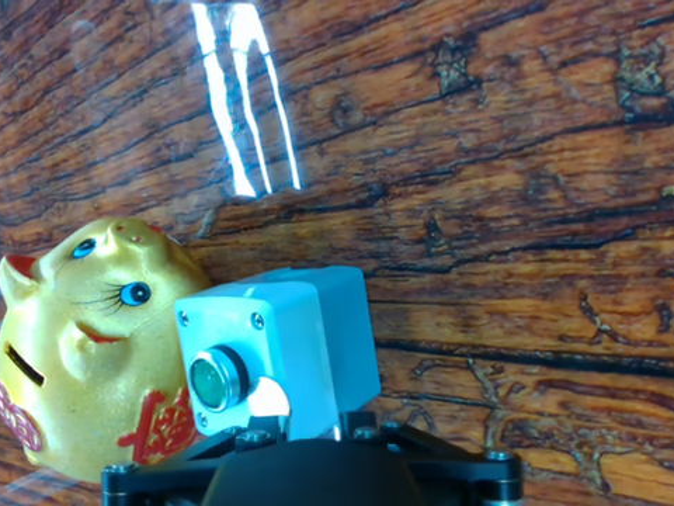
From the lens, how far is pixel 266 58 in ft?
1.131

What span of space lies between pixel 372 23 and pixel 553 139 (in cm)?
10.3

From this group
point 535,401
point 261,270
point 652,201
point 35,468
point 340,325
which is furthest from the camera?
point 35,468

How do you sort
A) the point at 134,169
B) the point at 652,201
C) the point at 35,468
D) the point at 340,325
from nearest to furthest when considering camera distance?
the point at 652,201, the point at 340,325, the point at 134,169, the point at 35,468

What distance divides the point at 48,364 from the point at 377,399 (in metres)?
0.172

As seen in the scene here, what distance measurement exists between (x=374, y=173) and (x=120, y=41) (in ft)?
0.698

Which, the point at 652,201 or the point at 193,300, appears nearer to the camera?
the point at 652,201

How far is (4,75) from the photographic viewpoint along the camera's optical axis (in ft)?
1.675

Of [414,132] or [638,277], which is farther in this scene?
[414,132]

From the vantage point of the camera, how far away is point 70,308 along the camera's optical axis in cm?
31.9

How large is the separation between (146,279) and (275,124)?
10.9 centimetres

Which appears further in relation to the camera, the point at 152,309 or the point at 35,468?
the point at 35,468

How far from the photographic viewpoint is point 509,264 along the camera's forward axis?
28.6 centimetres

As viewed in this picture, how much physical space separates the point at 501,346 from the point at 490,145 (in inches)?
3.61

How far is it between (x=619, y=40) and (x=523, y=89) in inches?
1.55

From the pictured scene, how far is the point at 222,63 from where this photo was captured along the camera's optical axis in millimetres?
365

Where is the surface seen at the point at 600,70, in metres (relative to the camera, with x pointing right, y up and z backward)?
(0.101, 0.070, -0.249)

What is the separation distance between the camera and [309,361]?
294 mm

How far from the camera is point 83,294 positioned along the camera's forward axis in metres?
0.323

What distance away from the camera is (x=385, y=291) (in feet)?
1.079

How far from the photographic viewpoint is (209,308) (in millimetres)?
300

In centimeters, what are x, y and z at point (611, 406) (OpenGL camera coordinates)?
(11.5, -6.5, -27.1)

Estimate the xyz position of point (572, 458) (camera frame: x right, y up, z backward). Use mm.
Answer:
(105, -92, -286)
